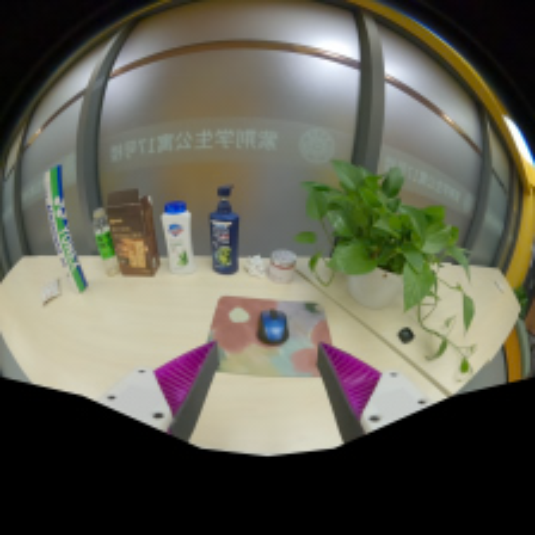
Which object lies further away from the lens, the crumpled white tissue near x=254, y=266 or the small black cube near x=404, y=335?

The crumpled white tissue.

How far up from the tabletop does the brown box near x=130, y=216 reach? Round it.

10 inches.

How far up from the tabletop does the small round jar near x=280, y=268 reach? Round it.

3 inches.

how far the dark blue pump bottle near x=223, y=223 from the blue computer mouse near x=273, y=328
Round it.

11 inches.

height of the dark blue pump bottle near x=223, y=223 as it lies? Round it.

7 inches.

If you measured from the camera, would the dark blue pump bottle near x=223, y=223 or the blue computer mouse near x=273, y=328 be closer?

The blue computer mouse.

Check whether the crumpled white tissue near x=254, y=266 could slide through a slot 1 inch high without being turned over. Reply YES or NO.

NO.

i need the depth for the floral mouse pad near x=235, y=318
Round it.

18 inches.

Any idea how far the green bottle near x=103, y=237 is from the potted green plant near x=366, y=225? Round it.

28 inches.

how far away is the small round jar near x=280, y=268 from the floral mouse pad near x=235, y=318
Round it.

7 inches.

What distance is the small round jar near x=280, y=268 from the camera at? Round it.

21 inches.

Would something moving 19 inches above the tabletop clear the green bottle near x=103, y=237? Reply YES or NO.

YES.

